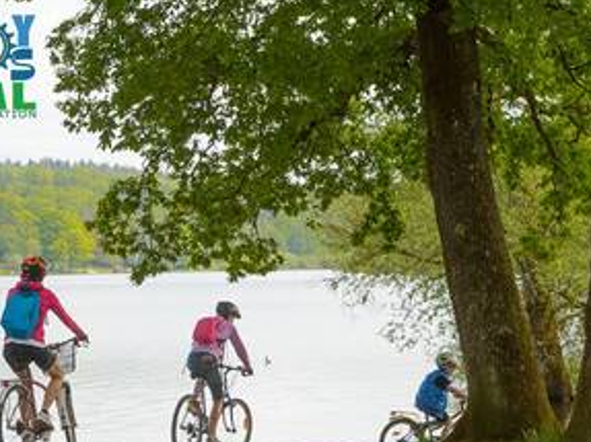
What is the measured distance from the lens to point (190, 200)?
81.8 ft

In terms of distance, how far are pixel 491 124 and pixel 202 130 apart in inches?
171

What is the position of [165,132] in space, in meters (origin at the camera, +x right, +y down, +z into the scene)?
(-1.96, -1.34, 24.57)

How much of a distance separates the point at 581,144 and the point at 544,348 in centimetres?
1239

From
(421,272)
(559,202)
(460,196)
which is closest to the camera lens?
(460,196)

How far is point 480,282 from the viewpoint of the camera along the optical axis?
20.5 metres

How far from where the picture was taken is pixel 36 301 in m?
18.2

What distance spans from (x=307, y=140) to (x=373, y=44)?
111 inches

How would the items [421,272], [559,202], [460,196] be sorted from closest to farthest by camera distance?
[460,196], [559,202], [421,272]

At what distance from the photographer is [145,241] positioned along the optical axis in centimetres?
2631

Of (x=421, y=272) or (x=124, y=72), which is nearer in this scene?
(x=124, y=72)

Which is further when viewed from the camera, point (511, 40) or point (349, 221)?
point (349, 221)

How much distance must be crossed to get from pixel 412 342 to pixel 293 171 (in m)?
15.5

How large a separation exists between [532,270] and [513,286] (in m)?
15.9

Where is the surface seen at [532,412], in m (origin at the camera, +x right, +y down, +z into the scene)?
(2.97, 2.40, 20.27)

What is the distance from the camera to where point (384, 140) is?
25777 millimetres

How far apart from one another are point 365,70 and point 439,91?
1.59 m

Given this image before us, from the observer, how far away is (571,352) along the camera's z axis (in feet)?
130

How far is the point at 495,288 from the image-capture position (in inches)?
807

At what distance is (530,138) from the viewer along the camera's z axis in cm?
2520

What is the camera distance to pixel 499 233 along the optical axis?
20.7 m

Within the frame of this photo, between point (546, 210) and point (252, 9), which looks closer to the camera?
point (252, 9)

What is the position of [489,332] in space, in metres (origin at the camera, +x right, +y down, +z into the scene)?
(2.45, 1.41, 20.45)
